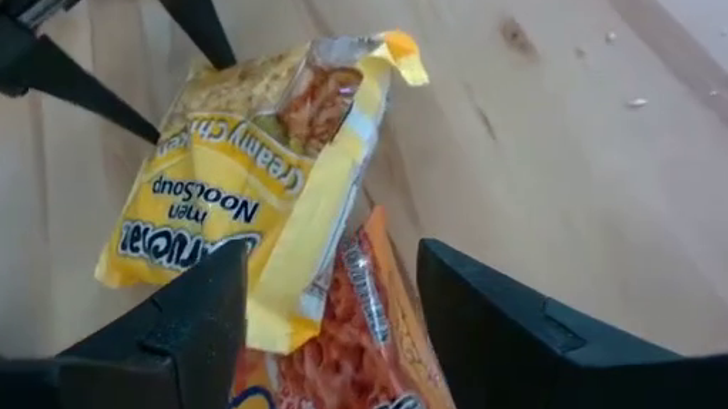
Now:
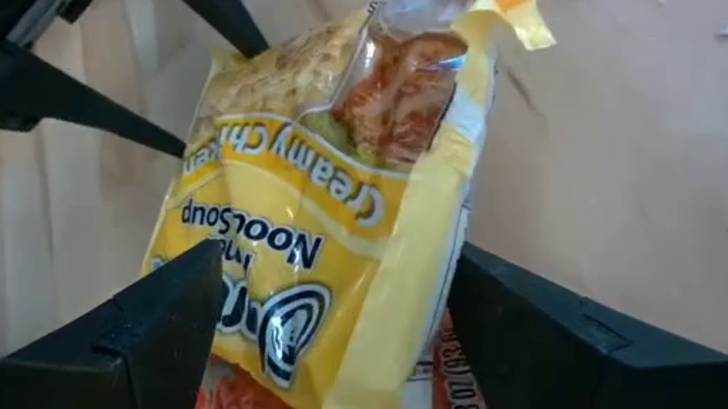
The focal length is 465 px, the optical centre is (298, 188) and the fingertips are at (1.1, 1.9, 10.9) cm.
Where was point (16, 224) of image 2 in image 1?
[3, 194]
